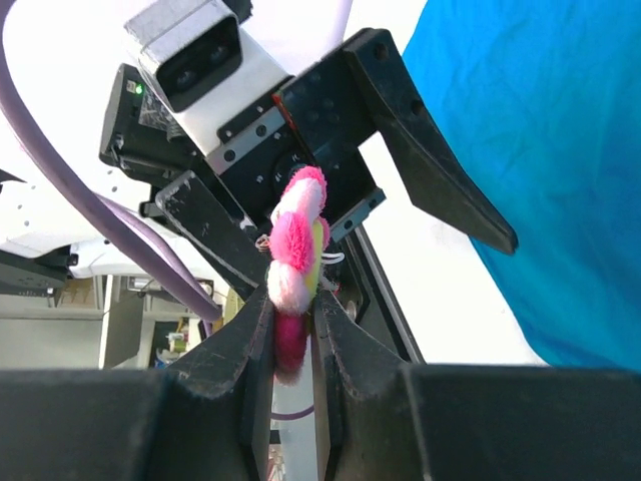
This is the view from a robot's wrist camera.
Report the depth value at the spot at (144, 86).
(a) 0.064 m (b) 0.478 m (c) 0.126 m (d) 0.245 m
d
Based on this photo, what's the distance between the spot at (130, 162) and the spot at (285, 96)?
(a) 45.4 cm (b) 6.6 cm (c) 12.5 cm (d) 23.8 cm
c
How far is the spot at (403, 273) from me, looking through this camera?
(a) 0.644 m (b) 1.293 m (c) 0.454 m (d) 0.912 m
c
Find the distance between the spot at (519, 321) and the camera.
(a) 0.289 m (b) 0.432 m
a
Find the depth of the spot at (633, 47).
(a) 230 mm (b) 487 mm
a
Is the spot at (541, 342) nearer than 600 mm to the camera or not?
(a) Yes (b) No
a
